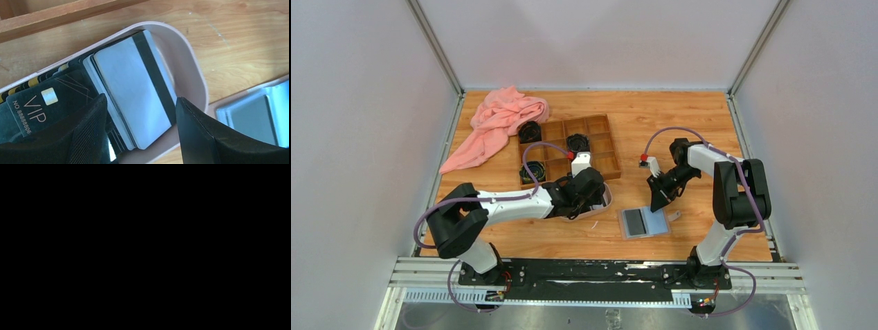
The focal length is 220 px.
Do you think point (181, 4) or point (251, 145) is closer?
point (251, 145)

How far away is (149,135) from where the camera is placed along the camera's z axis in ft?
0.605

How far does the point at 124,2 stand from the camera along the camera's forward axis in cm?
16.8

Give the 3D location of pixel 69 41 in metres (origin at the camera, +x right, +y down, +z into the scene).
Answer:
(-0.064, -0.035, 0.185)

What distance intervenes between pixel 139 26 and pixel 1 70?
115mm

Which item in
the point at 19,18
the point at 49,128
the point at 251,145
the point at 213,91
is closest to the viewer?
the point at 251,145

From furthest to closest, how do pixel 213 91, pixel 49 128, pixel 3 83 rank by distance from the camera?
pixel 213 91 > pixel 3 83 > pixel 49 128

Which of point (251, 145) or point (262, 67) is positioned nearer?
point (251, 145)

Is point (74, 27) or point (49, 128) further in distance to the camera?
point (74, 27)

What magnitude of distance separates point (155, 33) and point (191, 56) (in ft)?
0.127

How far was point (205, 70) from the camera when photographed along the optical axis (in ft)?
0.745

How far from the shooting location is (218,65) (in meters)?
0.231

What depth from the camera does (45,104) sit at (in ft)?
0.515

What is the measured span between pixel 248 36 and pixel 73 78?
0.618 feet

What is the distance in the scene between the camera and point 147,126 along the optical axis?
184 millimetres

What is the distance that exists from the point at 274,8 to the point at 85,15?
0.208 m

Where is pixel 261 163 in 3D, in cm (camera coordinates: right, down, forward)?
(2.4, 1.7, 4.6)

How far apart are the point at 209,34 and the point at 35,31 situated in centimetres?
16.1

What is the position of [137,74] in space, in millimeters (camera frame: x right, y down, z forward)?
(-6, -6, 179)

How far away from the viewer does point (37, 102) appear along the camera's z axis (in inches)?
6.10

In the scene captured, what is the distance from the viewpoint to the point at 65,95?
0.162 metres

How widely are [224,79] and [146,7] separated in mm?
111

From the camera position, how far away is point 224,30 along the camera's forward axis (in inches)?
8.98
